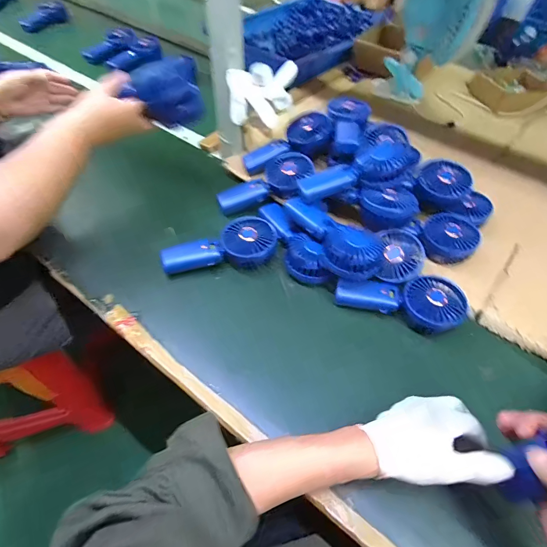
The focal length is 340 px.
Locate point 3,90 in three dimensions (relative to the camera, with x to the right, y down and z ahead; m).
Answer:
(-0.541, -0.368, 0.699)

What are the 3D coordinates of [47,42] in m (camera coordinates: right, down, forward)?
(-0.777, -0.793, 1.199)

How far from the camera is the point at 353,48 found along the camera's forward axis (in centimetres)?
99.5

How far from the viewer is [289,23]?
3.831ft

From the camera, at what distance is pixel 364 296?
508 mm

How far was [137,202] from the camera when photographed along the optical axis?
2.448ft

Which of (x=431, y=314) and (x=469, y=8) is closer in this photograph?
(x=431, y=314)

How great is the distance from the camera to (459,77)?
0.918 meters

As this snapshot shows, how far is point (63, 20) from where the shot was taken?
122.0cm

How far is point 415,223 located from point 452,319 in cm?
18.2

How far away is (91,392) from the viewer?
92.6cm

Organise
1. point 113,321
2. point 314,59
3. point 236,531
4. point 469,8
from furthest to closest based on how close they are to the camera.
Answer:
point 314,59 > point 469,8 > point 113,321 > point 236,531

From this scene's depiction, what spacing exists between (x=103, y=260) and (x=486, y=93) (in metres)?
1.052

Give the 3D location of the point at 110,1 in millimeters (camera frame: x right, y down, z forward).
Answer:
(-740, -1237, 1589)

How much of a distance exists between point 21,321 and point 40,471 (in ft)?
1.487

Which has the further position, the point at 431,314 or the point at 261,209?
the point at 261,209

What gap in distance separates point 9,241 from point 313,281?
44.1 centimetres

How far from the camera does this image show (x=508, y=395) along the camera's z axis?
1.445ft

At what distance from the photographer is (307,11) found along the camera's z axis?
1191mm

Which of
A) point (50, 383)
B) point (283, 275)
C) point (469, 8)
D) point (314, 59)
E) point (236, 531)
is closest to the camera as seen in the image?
point (236, 531)

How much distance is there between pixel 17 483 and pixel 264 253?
909 millimetres

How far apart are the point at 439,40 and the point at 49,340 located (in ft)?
3.708

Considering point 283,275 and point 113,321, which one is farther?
point 283,275
